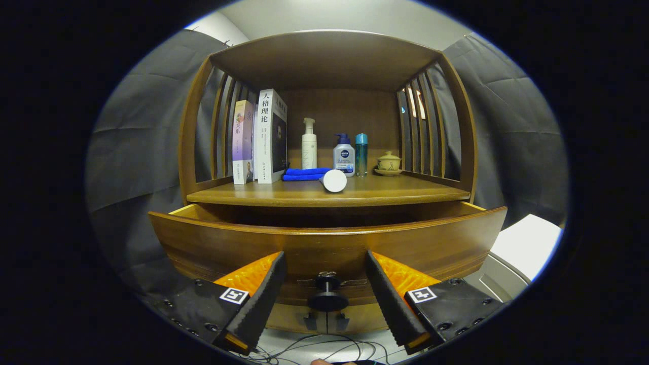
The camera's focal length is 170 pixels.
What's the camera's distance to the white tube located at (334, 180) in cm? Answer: 26.1 centimetres.
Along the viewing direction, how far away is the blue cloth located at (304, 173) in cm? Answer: 41.1 centimetres.
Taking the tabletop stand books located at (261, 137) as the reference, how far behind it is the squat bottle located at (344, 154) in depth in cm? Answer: 10.8 centimetres.
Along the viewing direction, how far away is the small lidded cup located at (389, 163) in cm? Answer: 47.0 centimetres.
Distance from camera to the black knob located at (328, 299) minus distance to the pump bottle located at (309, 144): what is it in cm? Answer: -35.5 centimetres.
